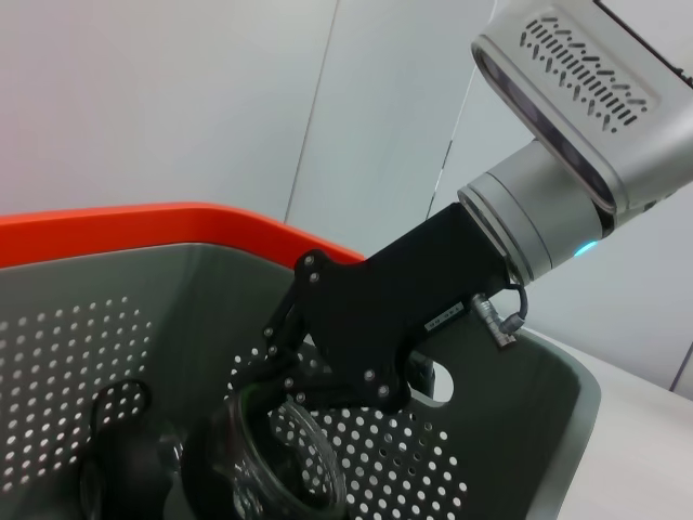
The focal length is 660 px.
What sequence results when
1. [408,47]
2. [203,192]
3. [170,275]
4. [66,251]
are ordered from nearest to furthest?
1. [66,251]
2. [170,275]
3. [203,192]
4. [408,47]

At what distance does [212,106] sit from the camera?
48.4 centimetres

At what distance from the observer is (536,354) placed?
33.7cm

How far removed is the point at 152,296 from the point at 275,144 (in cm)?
22.3

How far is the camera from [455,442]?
0.37 m

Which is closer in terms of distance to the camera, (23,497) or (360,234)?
(23,497)

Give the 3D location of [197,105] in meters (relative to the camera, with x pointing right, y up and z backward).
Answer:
(-0.101, 0.113, -0.470)

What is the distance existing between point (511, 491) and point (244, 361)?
0.18 meters

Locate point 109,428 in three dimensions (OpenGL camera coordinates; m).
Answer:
(-0.133, -0.095, -0.384)

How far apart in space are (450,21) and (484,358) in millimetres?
538

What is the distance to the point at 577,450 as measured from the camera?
0.875 ft

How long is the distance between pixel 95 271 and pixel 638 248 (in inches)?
28.18

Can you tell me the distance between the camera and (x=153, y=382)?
0.42 metres

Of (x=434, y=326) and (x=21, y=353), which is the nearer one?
(x=434, y=326)

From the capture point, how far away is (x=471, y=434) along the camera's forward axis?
365mm

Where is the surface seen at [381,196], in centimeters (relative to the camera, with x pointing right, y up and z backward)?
(5.2, 8.4, -81.4)

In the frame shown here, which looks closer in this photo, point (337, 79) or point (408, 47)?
point (337, 79)

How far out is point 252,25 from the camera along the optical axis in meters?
0.48

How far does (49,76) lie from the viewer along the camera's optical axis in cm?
36.4

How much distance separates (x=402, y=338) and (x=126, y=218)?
6.69 inches

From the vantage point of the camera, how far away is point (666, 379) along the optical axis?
0.87 meters

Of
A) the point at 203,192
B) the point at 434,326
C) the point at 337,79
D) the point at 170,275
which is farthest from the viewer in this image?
the point at 337,79

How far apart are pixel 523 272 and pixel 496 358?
3.55 inches
